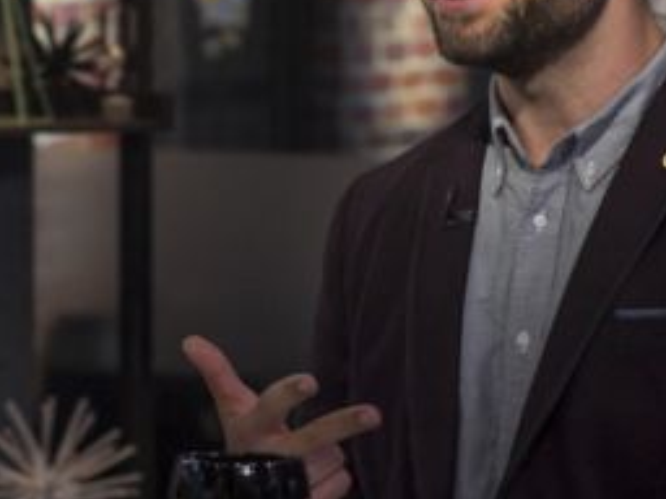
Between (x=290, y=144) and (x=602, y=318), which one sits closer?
(x=602, y=318)

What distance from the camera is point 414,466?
2.47 m

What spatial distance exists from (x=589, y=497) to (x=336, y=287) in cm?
35

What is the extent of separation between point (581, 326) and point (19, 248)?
2.26 metres

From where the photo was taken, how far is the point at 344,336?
8.59 feet

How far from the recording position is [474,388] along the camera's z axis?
2.47 m

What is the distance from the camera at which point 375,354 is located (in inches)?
100

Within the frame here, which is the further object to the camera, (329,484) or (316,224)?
(316,224)

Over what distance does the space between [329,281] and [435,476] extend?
24 centimetres

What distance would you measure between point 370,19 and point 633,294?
13.6 ft

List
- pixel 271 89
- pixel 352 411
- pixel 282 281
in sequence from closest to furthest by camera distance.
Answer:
1. pixel 352 411
2. pixel 282 281
3. pixel 271 89

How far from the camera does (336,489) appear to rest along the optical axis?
2266mm

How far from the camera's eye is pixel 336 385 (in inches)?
103

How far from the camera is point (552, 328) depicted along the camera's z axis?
2.39 meters

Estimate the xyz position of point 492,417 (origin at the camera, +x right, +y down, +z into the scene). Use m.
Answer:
(0.12, 0.13, 2.47)

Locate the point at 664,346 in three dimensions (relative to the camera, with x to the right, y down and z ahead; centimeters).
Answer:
(24, 7, 237)

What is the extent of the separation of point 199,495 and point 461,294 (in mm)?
511

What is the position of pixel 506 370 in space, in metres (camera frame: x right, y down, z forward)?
(0.13, 0.09, 2.46)

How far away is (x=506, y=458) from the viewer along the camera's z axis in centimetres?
244

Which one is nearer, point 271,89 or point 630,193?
point 630,193

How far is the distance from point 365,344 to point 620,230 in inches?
10.6

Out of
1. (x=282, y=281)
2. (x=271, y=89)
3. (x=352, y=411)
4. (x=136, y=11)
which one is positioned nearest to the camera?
(x=352, y=411)

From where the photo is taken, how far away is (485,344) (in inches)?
97.7
